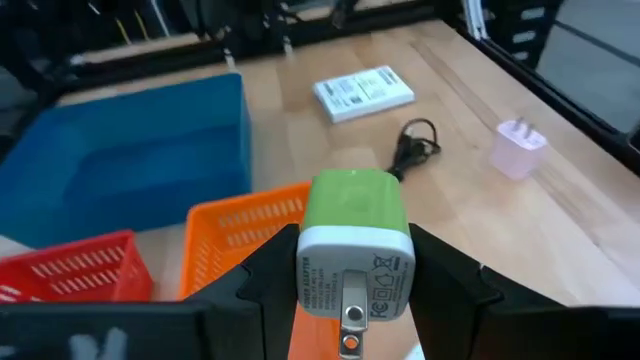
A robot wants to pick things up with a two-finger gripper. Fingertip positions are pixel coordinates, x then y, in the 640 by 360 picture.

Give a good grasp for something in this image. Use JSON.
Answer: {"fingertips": [[483, 151], [545, 159]]}

